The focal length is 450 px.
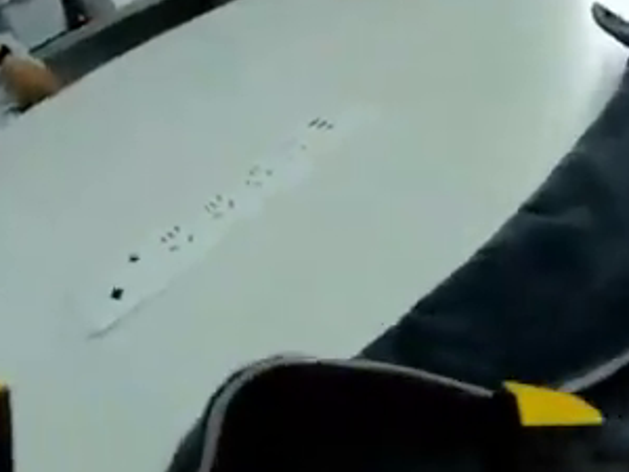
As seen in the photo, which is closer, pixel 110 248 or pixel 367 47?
pixel 110 248

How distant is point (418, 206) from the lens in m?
0.289

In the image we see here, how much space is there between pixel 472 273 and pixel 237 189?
7.85 inches

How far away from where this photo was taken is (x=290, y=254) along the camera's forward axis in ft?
0.922

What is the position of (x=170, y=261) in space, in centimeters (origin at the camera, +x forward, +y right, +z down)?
(29.8, -10.0, 1.9)

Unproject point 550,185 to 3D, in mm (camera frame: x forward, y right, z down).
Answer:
(254, 153, -29)

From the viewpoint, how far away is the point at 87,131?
1.694 feet

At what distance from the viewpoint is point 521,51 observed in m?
0.432

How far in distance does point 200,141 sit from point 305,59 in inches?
7.79

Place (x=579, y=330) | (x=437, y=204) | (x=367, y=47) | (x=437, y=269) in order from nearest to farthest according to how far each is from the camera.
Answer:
(x=579, y=330) → (x=437, y=269) → (x=437, y=204) → (x=367, y=47)

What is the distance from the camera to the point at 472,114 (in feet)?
1.169

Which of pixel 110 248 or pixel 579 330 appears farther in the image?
pixel 110 248

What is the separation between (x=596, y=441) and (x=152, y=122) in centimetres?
51.1

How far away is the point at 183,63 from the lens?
0.628 m

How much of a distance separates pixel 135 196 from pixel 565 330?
345 millimetres

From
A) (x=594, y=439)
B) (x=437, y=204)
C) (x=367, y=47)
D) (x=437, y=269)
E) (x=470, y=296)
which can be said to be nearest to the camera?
(x=594, y=439)

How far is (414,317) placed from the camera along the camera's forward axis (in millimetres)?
209

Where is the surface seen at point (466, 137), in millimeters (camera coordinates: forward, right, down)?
(335, 124, -76)

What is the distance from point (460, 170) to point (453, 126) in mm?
62

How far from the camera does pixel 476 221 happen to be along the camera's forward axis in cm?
26.8

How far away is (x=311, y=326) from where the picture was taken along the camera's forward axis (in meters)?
0.237

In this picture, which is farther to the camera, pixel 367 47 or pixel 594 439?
pixel 367 47

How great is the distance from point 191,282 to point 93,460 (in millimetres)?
131
